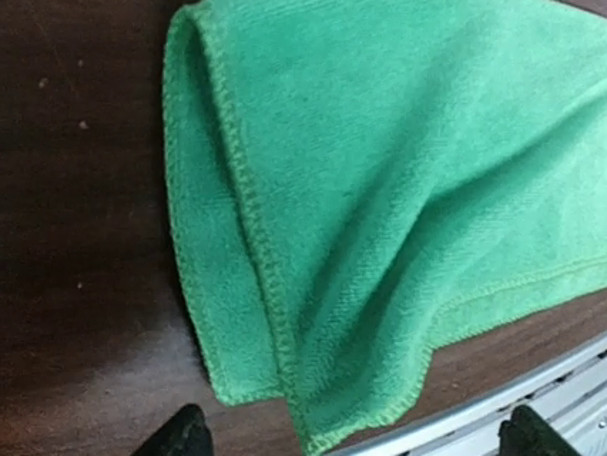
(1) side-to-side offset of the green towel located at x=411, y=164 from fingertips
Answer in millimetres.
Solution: Right: 18 millimetres.
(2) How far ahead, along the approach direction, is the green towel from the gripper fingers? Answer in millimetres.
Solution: 87 millimetres.
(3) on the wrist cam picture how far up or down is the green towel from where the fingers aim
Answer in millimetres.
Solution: Up: 27 millimetres.
